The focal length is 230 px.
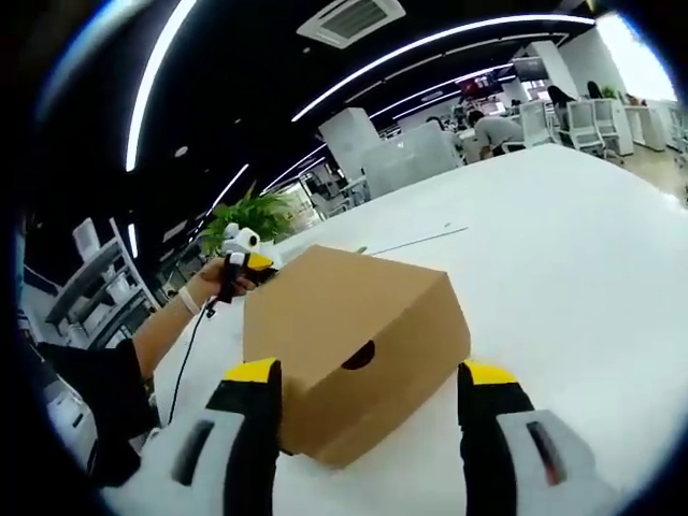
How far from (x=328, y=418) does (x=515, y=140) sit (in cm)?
257.8

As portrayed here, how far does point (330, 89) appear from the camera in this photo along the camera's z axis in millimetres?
3168

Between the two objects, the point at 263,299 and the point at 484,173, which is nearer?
the point at 263,299

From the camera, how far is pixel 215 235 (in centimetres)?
70.1

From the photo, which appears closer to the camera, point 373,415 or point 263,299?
point 373,415

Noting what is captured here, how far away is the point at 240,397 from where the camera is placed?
0.227ft

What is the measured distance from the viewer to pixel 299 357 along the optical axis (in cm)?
13.7

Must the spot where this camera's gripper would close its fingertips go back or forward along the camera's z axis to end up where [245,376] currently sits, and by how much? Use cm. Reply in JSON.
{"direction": "back", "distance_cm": 4.4}

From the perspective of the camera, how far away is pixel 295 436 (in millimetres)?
102

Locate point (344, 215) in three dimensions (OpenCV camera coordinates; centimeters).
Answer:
(-8.1, -23.4, 111.1)

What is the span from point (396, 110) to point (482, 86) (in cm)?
302.9

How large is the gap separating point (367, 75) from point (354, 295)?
492.7cm

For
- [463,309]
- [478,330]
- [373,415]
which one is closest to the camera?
[373,415]

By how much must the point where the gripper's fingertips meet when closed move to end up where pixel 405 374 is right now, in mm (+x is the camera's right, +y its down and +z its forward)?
(19, 19, 8)

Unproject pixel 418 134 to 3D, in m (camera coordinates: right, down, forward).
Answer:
(0.276, -0.609, 0.934)

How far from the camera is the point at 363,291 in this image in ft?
0.568

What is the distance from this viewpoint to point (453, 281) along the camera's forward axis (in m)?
0.279

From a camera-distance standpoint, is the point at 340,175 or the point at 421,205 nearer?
the point at 421,205

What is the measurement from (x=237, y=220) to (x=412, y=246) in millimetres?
618

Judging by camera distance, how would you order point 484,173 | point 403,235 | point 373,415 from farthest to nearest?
point 484,173
point 403,235
point 373,415

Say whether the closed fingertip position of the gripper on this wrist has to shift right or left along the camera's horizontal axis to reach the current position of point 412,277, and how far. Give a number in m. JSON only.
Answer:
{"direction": "right", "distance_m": 0.024}

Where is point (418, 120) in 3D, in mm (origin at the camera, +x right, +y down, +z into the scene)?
(1417, -3473, 4647)

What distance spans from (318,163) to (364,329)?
584.4 centimetres

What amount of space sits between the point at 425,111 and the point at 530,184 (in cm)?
556.1

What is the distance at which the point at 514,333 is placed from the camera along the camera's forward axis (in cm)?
16.5

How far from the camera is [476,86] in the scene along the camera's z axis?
6.960ft

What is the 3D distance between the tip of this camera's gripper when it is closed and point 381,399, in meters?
0.034
